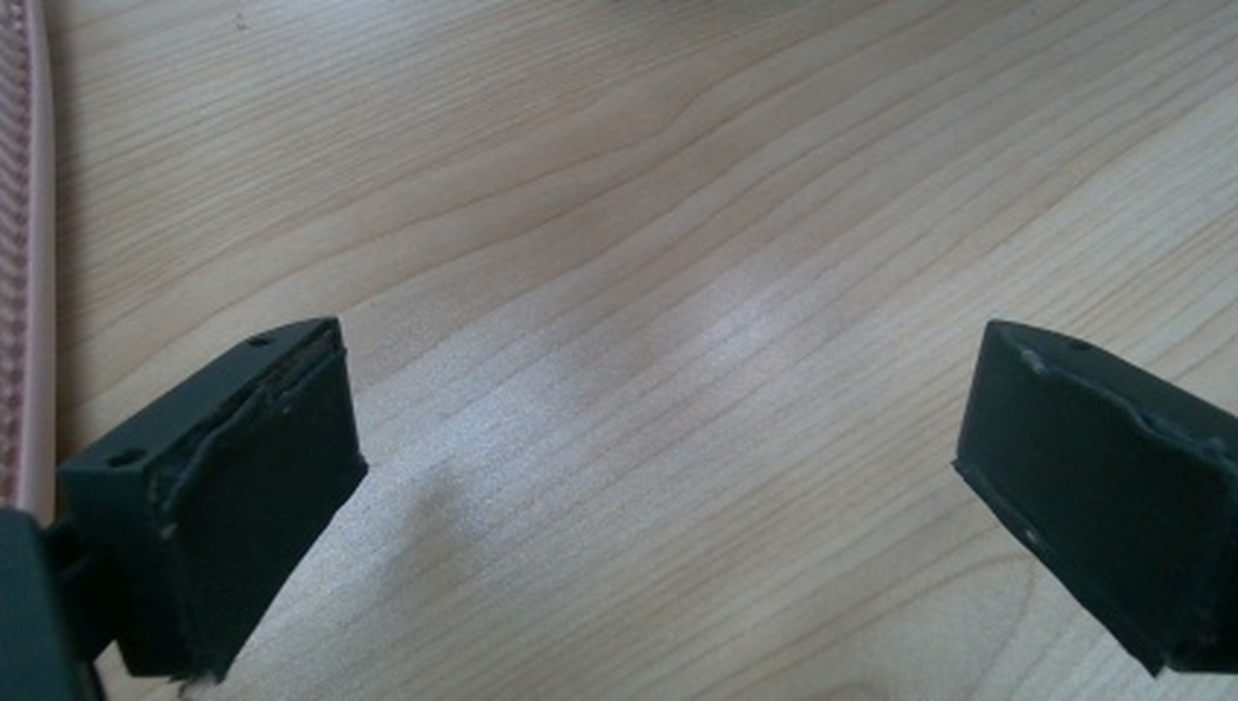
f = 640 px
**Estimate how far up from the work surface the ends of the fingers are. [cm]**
2.0

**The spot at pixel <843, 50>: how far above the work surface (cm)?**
0.0

